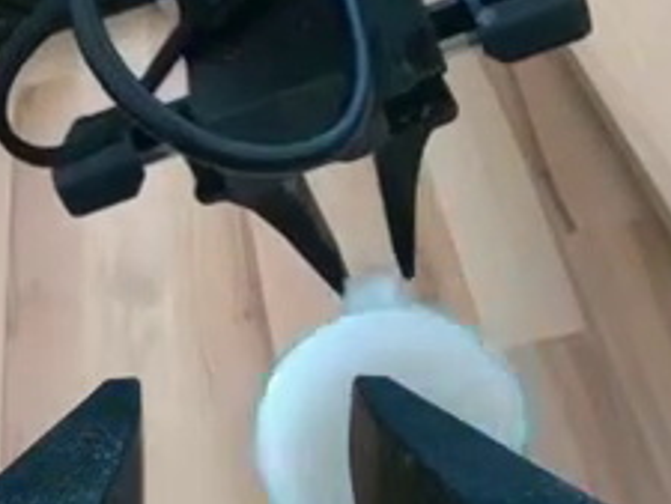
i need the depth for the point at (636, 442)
15.9 in
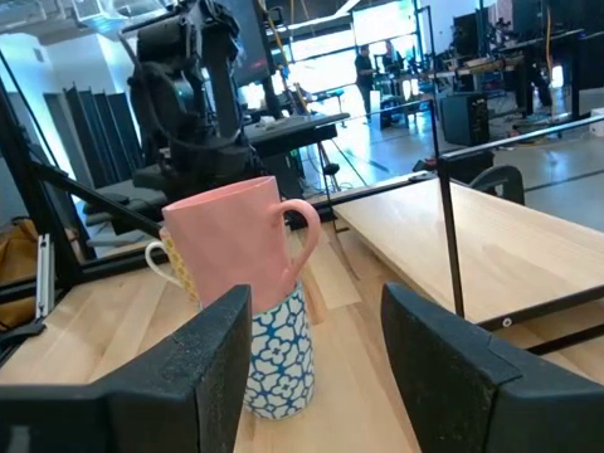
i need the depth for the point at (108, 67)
171.0 in
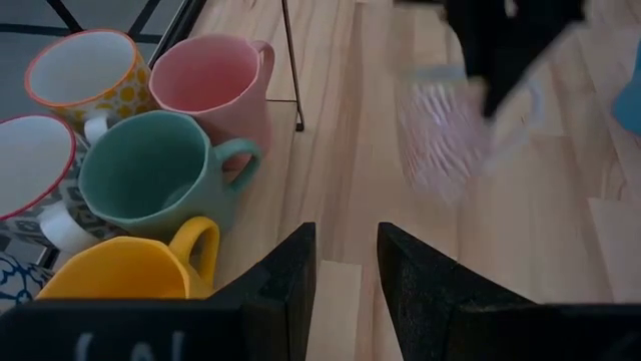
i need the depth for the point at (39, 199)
7.7 in
